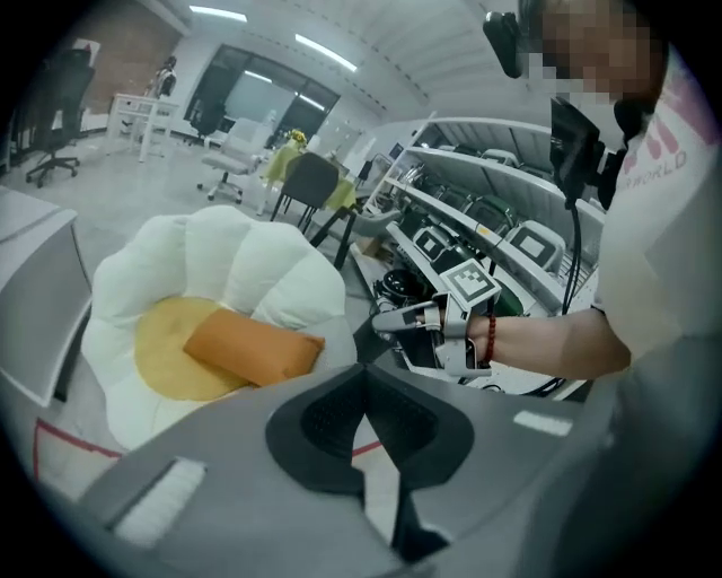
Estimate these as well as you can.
sensor-to-spot at pixel (x=483, y=287) distance - 201 mm
depth reading for the spot at pixel (x=344, y=234) - 1071 mm
the spot at pixel (x=260, y=218) depth value - 1495 mm
the spot at pixel (x=234, y=199) distance from viewpoint - 1444 mm
camera depth of the spot at pixel (x=508, y=222) - 782 mm
farther from camera (the spot at pixel (x=304, y=159) vs the spot at pixel (x=450, y=364)) - the spot at pixel (x=304, y=159)
